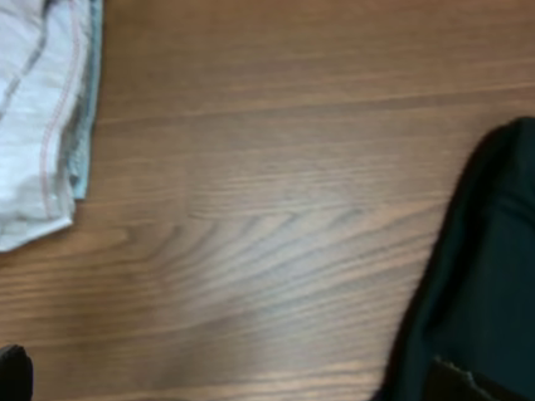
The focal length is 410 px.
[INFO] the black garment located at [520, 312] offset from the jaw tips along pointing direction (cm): 18.6
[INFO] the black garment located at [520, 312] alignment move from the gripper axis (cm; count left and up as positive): [-22.9, -13.0]
